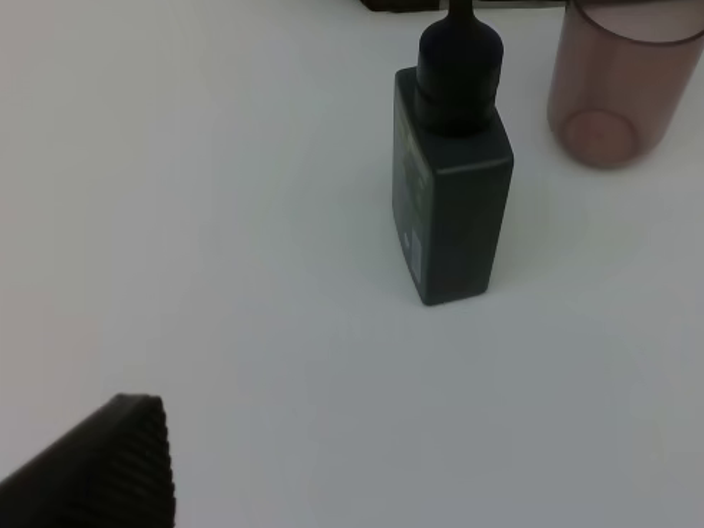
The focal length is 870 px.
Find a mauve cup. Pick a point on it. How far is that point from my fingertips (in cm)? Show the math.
Where the fingertips would meet: pixel (452, 416), depth ≈ 12.4 cm
Mauve cup: pixel (641, 15), depth ≈ 41.4 cm
Ahead = object depth − fingertip depth = 41.4 − 12.4 = 29.0 cm
Right of the fingertips ≈ 9.8 cm
Down from the fingertips ≈ -12.0 cm
Distance = √(ahead² + right² + down²) = √(29.0² + 9.8² + (-12.0)²) = 32.9 cm
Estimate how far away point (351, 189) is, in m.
0.451
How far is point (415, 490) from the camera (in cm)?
36.0
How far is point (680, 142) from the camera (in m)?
0.482
